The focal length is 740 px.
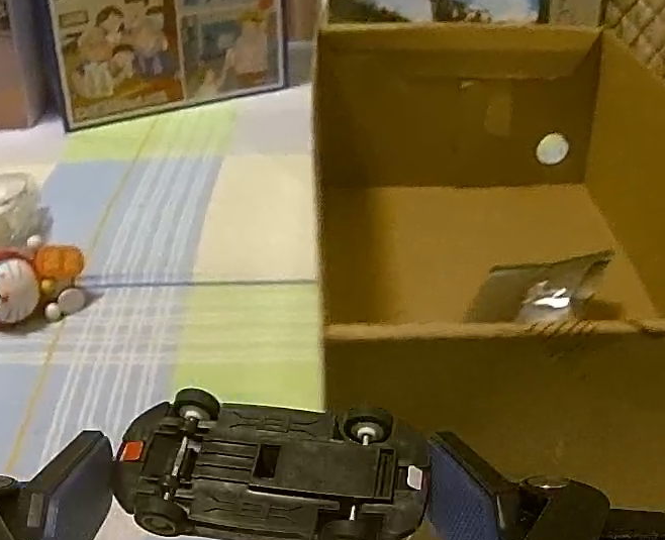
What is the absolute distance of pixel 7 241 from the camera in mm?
474

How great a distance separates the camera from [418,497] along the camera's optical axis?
0.424ft

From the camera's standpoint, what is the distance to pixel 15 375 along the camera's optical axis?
0.397m

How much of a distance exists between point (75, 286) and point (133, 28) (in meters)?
0.275

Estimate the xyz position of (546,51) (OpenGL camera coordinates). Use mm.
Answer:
(150, 150, -499)

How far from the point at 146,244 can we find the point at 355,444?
393mm

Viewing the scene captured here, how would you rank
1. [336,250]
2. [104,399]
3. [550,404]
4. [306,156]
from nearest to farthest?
[550,404] < [104,399] < [336,250] < [306,156]

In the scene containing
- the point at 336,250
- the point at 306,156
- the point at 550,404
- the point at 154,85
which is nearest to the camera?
the point at 550,404

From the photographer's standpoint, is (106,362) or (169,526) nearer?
(169,526)

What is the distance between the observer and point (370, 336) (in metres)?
0.228

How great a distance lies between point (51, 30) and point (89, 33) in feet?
0.112

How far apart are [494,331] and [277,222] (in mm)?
317

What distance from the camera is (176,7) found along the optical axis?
0.629 meters

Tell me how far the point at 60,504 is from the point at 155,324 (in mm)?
339

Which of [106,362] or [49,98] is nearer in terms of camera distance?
[106,362]

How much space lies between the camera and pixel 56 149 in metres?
0.626

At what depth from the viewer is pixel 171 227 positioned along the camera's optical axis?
521mm

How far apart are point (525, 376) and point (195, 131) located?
471 millimetres

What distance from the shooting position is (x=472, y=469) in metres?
0.115

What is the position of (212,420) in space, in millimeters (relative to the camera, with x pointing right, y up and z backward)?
(-23, -29, -142)

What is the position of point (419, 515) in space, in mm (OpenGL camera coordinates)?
(16, -43, -129)

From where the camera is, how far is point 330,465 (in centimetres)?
13.4

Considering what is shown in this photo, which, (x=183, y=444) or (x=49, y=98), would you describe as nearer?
(x=183, y=444)
